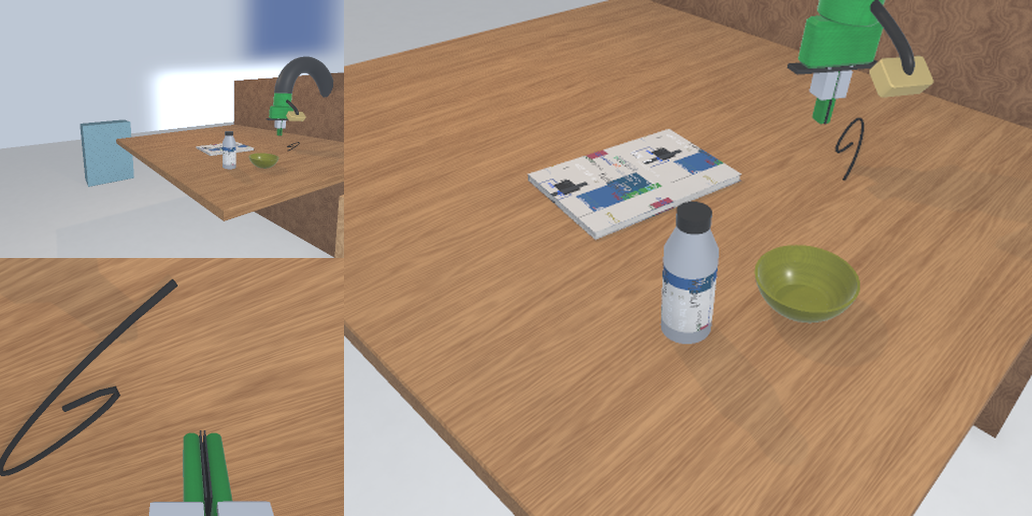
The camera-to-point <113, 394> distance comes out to 7 in.
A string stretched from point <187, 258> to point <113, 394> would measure 4 in.
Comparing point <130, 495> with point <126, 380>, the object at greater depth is point <130, 495>.
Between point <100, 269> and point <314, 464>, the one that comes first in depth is point <100, 269>.
